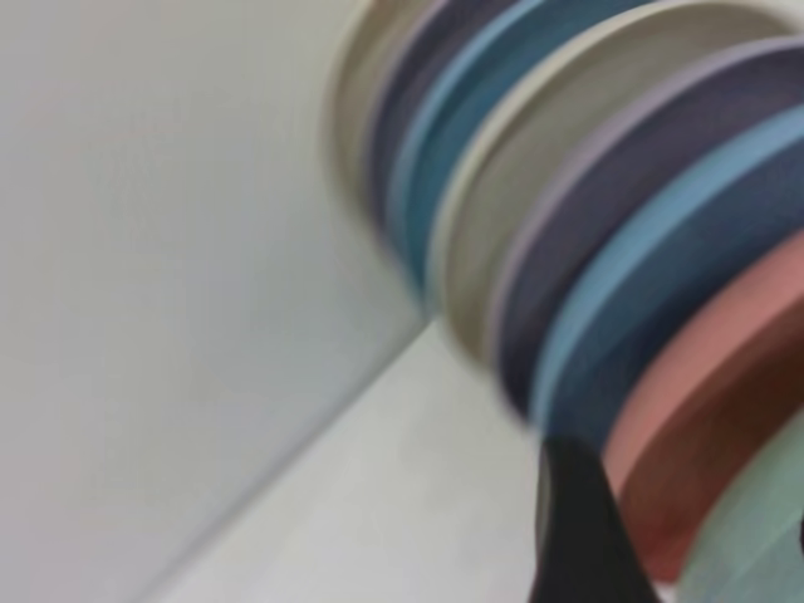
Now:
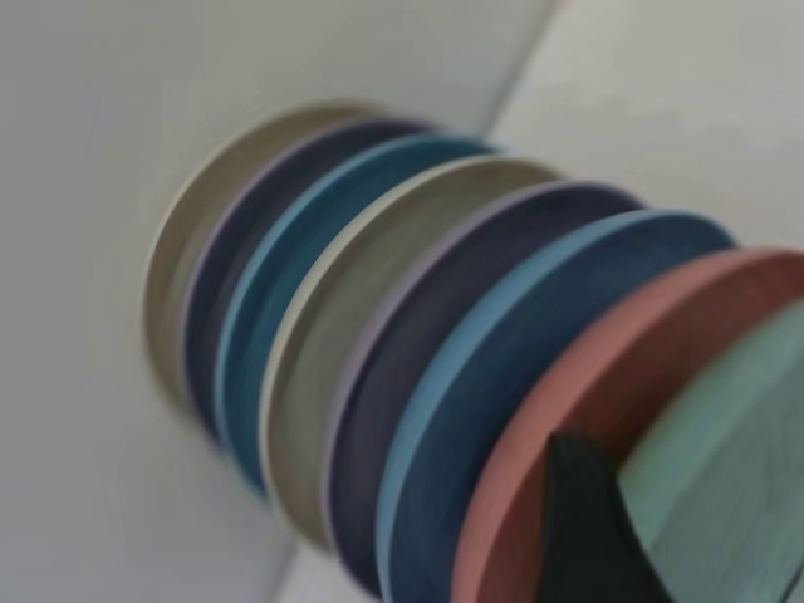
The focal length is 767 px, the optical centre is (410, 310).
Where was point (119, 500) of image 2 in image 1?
[277, 236]
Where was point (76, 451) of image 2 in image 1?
[255, 173]
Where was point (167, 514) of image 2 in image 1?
[313, 267]
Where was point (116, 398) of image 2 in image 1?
[305, 135]
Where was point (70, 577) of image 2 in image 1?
[214, 289]
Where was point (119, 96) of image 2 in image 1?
out of view
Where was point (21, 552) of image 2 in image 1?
[180, 248]
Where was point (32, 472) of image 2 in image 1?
[211, 177]
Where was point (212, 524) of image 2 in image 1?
[348, 293]
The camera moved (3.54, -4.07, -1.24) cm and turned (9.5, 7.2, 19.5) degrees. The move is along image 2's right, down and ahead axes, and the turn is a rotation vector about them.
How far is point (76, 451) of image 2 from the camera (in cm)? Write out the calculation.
Same point in image 1: (255, 173)
Lens distortion: small
Without the rotation = (255, 173) rotated by (-9.5, -7.2, -19.5) degrees = (139, 374)
Shift in y = 374 − 451 = -77 px
Pixels from centre = 374 − 310 = 64 px
Depth = (focal length × move down − pixels from centre × move ahead) ÷ shift = (767 × (-4.07) − 64 × (-1.24)) ÷ (-77) = (-3121.69 − (-79.36)) ÷ (-77) = -3042.33 ÷ (-77) = 39.5 cm
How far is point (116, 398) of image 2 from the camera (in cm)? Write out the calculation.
Same point in image 1: (305, 135)
Lens distortion: small
Without the rotation = (305, 135) rotated by (-9.5, -7.2, -19.5) degrees = (177, 321)
Shift in y = 321 − 398 = -77 px
Pixels from centre = 321 − 310 = 11 px
Depth = (focal length × move down − pixels from centre × move ahead) ÷ shift = (767 × (-4.07) − 11 × (-1.24)) ÷ (-77) = (-3121.69 − (-13.64)) ÷ (-77) = -3108.05 ÷ (-77) = 40.4 cm
